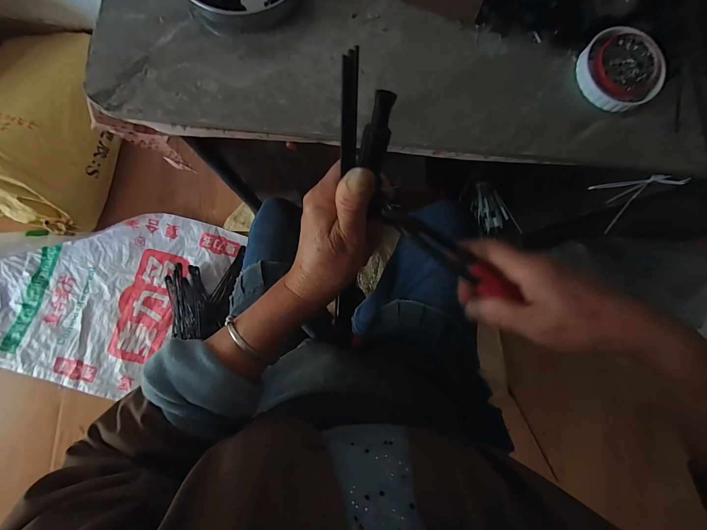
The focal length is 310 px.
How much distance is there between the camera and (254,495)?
17.1 cm

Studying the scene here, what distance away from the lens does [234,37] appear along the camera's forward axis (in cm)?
33.1

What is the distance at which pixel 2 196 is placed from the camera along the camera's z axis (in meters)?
0.866

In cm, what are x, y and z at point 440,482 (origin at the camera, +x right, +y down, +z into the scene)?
(5.4, 13.6, 19.1)

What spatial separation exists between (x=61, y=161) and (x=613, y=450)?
199.1 centimetres

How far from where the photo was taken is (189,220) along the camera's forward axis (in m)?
1.078

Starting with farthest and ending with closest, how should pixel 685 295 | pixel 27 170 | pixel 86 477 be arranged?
pixel 27 170 → pixel 685 295 → pixel 86 477

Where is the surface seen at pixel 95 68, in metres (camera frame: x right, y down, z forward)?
(-0.266, -0.202, 0.317)

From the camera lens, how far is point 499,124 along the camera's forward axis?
337 mm

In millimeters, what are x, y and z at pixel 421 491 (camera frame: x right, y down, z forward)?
(42, 139, 189)

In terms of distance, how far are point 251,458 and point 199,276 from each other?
958 mm

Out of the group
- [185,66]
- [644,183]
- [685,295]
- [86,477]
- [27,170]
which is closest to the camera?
[86,477]

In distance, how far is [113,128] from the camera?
0.350 metres

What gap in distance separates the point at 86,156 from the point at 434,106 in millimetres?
1151

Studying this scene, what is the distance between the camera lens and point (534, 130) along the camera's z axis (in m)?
0.337

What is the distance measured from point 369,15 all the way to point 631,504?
149.7cm

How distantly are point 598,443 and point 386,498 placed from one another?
1294 millimetres

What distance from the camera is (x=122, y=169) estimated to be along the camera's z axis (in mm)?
1048

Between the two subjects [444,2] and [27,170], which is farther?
[27,170]

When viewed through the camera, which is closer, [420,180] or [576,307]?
[576,307]

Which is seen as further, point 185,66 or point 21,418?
point 21,418

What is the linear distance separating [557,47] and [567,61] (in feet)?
0.064

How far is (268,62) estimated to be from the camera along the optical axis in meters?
0.328
